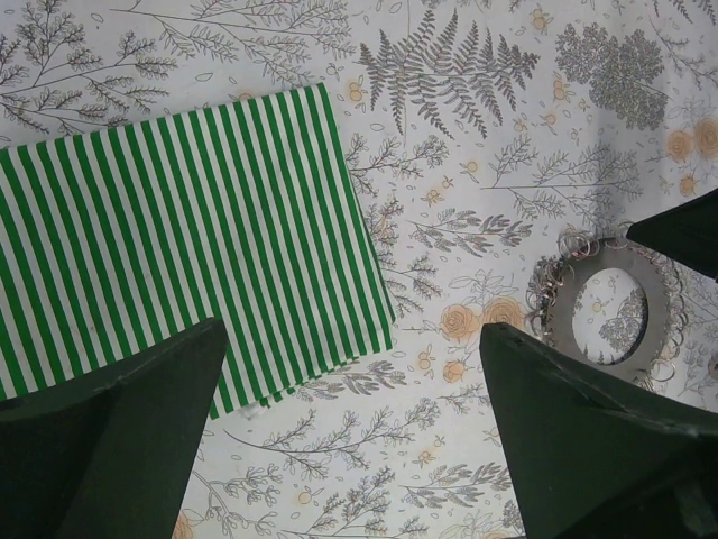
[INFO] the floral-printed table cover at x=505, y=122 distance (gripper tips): 10.9 inches
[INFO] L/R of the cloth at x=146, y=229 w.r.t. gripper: left
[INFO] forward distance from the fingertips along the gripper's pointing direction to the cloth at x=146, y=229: 4.4 inches
